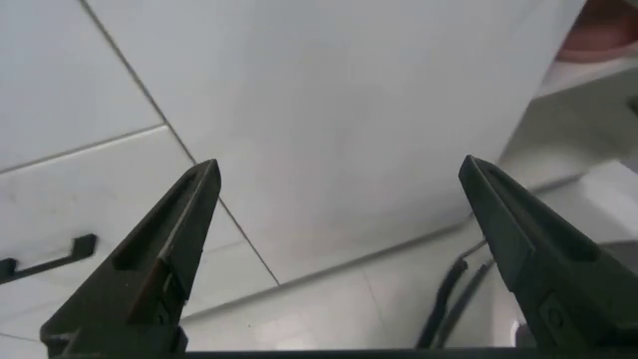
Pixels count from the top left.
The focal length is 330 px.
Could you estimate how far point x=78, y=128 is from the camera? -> Estimated at 238mm.
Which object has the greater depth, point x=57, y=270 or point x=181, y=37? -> The more distant is point x=57, y=270.
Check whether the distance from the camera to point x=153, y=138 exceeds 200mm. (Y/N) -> Y
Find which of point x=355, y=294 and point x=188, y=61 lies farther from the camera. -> Point x=355, y=294 is the more distant one.
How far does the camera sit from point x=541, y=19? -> Close to 302mm.
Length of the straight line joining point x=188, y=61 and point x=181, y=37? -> Around 18mm, point to point.
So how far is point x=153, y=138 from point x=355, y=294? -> I get 570mm.
